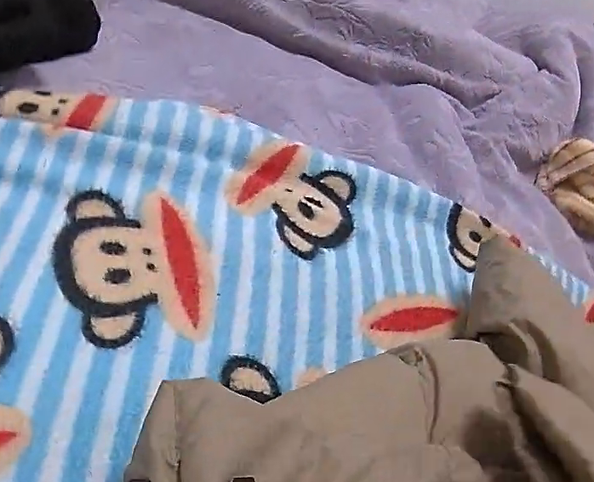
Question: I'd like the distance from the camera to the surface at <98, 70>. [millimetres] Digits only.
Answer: 341

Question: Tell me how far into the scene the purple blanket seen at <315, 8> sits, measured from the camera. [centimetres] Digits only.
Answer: 50.5

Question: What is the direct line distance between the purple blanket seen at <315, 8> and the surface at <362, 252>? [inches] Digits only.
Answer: 12.8

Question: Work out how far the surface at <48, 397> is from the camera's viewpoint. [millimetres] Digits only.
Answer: 158

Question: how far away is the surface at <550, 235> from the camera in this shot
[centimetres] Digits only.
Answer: 48.2

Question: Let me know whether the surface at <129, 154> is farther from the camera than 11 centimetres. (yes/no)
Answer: yes

